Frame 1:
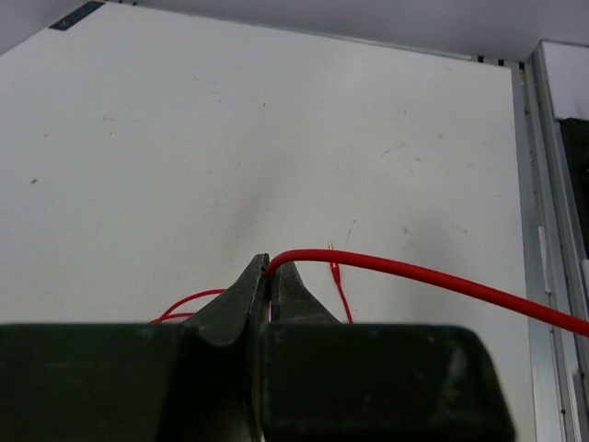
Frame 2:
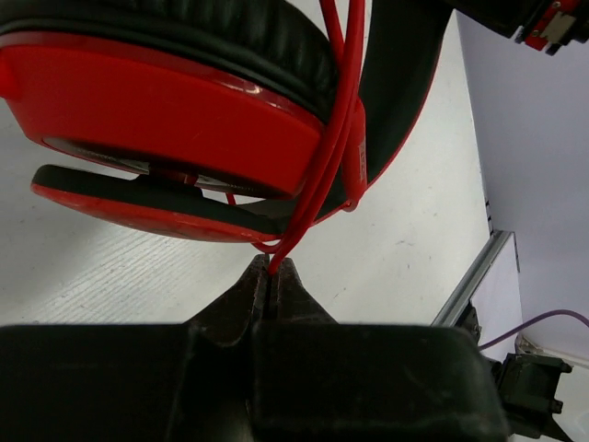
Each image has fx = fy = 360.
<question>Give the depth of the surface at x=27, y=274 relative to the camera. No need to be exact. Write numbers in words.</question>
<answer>seven inches</answer>
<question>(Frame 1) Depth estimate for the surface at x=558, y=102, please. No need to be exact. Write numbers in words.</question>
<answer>eighteen inches</answer>
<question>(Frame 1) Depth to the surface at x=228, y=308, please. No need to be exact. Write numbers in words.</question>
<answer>four inches</answer>
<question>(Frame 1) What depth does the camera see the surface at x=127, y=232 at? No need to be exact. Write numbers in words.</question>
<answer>thirteen inches</answer>
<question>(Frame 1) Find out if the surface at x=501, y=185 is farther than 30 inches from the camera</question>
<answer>no</answer>
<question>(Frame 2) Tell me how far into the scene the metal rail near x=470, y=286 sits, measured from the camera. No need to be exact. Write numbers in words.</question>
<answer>twenty-two inches</answer>
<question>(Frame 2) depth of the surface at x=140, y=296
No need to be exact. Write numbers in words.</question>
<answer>nine inches</answer>
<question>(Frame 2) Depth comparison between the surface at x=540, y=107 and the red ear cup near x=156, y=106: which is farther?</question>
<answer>the surface at x=540, y=107</answer>
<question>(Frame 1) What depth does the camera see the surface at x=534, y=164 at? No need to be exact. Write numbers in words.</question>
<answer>sixteen inches</answer>
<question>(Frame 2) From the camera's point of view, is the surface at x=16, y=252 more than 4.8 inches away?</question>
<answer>yes</answer>
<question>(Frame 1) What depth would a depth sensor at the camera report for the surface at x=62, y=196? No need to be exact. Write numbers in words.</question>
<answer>fourteen inches</answer>
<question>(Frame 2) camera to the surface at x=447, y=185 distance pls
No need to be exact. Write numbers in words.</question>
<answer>nineteen inches</answer>
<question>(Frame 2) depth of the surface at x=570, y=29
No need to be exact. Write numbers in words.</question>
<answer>five inches</answer>
